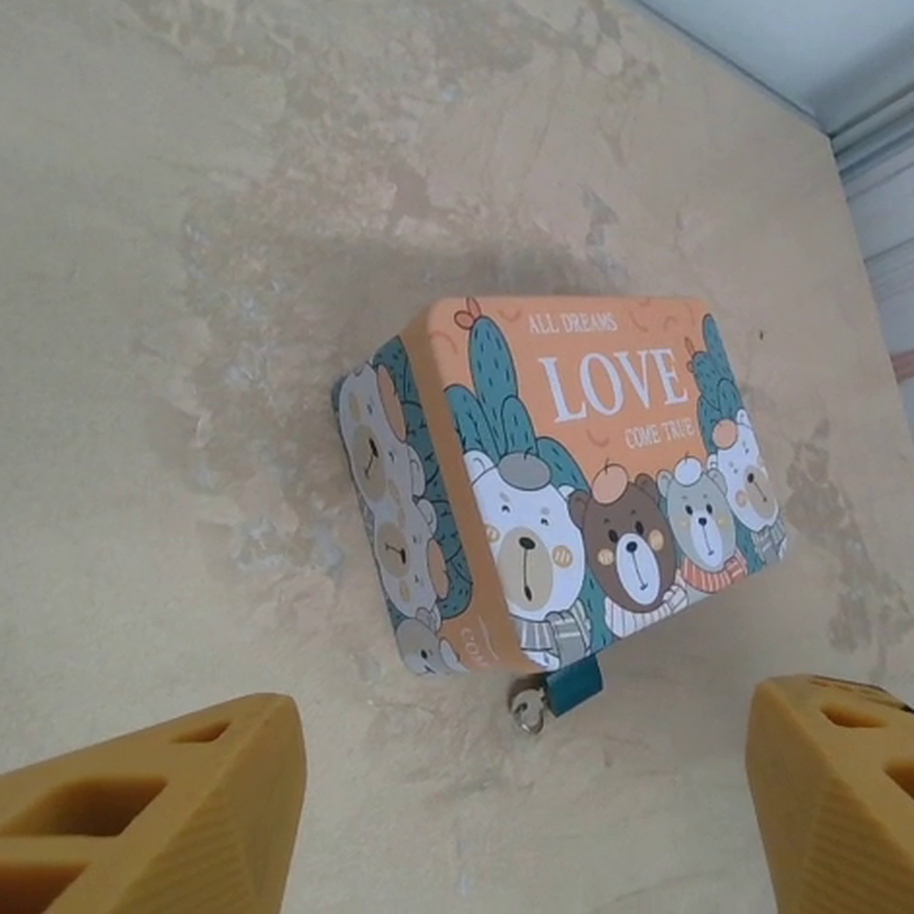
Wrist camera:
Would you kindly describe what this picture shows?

A box decorated with cartoon bears and cacti, with the words "All dreams love come true", lies on a mottled beige surface between two yellow gripper fingers.

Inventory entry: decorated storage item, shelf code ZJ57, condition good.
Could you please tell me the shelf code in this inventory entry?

The shelf code is ZJ57.

How far off is the box at column 579, row 449 from whoever took this picture? Tell me briefly.

Depth: 0.280 metres.

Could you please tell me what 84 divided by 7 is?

It is 12.

Find the true width of the box at column 579, row 449. Answer in a sentence.

I'd put it at 0.128 metres.

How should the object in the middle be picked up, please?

Gently, gripping it by opposite sides.

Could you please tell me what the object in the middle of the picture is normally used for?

It is normally used for storing small items.

